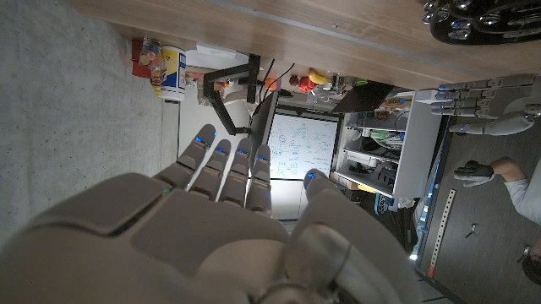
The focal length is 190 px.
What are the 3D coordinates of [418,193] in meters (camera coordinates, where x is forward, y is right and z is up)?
(1.995, 1.610, -0.367)

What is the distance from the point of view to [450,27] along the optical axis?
0.337 metres

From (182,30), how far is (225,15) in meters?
0.192

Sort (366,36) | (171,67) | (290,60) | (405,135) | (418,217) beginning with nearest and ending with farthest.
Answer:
(366,36) → (290,60) → (171,67) → (405,135) → (418,217)

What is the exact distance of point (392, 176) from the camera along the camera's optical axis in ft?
6.746

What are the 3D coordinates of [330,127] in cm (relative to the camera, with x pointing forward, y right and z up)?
(245.8, 83.2, 34.7)

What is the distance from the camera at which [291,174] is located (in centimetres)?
243.1

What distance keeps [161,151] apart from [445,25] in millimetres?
1716

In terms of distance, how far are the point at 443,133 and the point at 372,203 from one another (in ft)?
3.412

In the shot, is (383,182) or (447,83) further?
(383,182)

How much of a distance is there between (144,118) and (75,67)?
60.9cm

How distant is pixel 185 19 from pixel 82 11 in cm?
29.1

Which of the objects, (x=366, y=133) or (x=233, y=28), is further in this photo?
(x=366, y=133)

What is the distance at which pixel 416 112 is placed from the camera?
176.6cm

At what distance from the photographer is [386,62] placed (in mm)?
612

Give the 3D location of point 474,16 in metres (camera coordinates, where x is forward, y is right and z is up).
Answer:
(0.275, 0.305, 0.190)

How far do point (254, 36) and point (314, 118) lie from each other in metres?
1.947

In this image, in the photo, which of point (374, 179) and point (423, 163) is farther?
point (374, 179)

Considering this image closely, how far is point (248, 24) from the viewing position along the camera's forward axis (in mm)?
472

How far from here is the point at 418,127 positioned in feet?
5.938

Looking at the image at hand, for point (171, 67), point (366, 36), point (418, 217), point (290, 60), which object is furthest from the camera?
point (418, 217)

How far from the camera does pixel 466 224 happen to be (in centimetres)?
170.0

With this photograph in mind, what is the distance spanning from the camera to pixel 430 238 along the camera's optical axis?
6.467 feet
